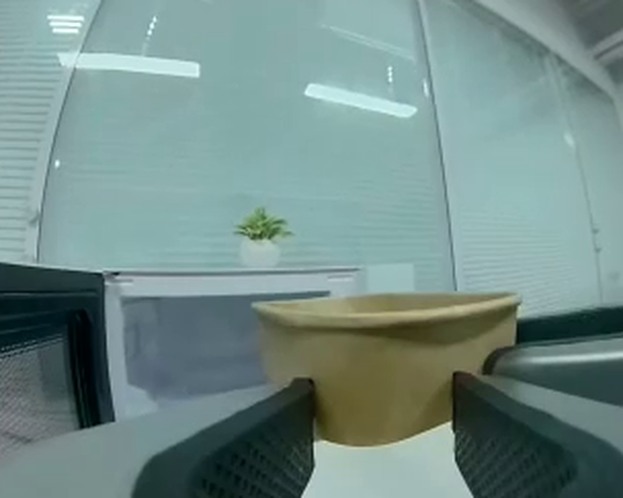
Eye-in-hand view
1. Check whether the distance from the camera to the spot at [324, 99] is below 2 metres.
Yes
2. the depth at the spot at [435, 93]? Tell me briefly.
Looking through the camera, the spot at [435, 93] is about 94.4 centimetres away.
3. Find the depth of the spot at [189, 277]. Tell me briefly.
The spot at [189, 277] is at a depth of 38.9 centimetres.
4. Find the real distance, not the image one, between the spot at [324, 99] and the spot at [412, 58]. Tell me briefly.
Measured in 3D, the distance from the spot at [324, 99] to the spot at [412, 58] is 42.4 centimetres.
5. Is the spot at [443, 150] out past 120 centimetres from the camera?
No
